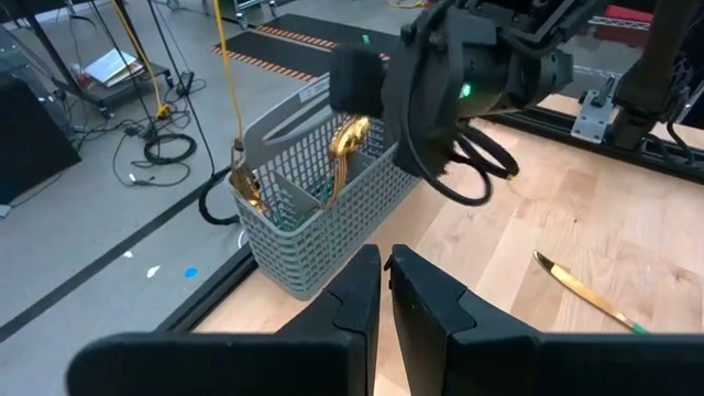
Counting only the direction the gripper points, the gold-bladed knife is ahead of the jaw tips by 28.5cm.
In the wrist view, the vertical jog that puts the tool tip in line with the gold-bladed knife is 19.8cm down.
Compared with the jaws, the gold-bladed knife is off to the right.
